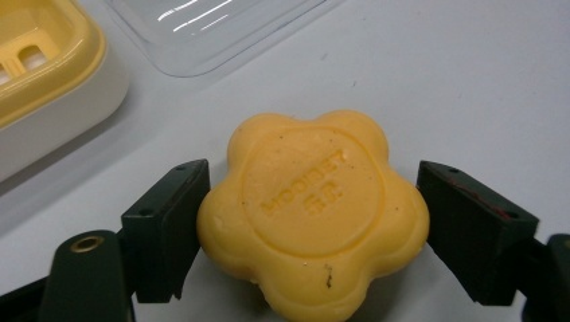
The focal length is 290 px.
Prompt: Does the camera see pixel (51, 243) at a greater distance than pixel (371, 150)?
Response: yes

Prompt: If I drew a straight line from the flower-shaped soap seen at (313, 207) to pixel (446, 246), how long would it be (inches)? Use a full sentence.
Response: The direct distance between the flower-shaped soap seen at (313, 207) and pixel (446, 246) works out to 1.5 inches.

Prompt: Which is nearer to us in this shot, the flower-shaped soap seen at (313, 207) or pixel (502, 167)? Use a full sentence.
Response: Of the flower-shaped soap seen at (313, 207) and pixel (502, 167), the lower depth value goes to the flower-shaped soap seen at (313, 207).

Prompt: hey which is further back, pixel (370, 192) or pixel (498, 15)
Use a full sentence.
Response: Checking pixel (370, 192) against pixel (498, 15), the farther from the camera turns out to be pixel (498, 15).

